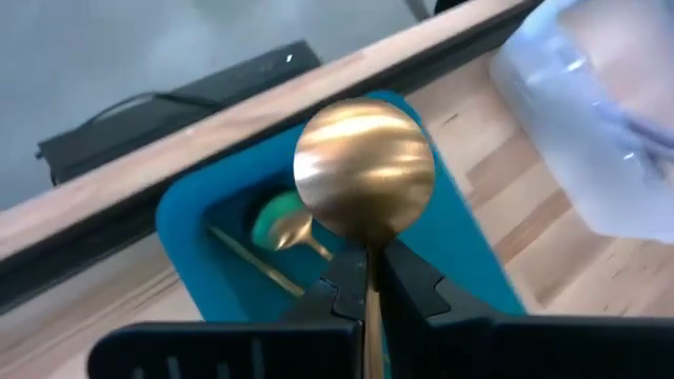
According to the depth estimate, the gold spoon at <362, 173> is 0.09 metres from the camera.
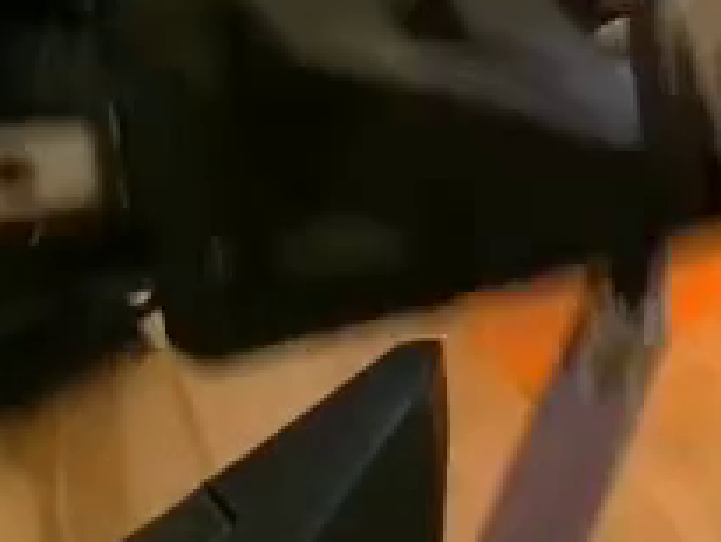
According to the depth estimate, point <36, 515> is 0.48 metres from the camera.
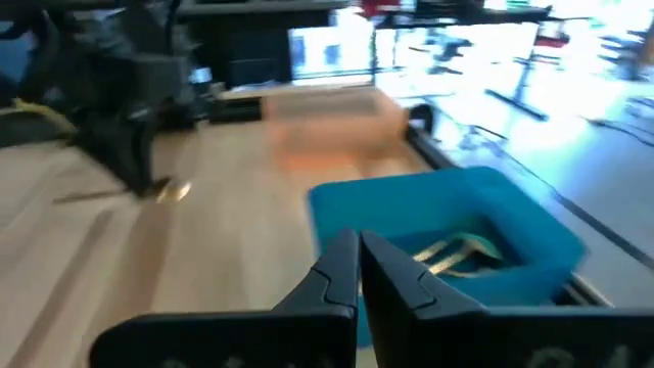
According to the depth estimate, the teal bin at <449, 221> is 0.34 metres from the camera.
